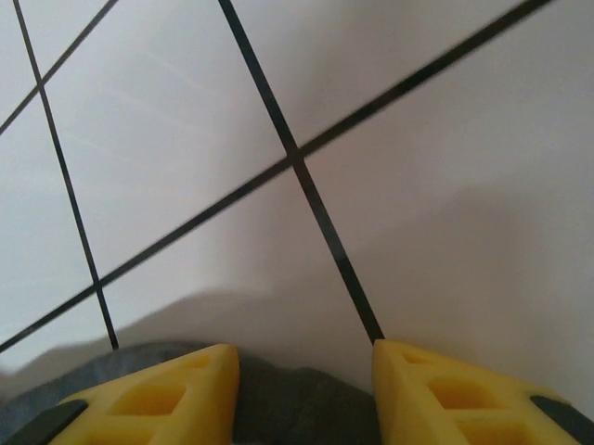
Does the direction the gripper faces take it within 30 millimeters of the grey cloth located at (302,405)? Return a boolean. true
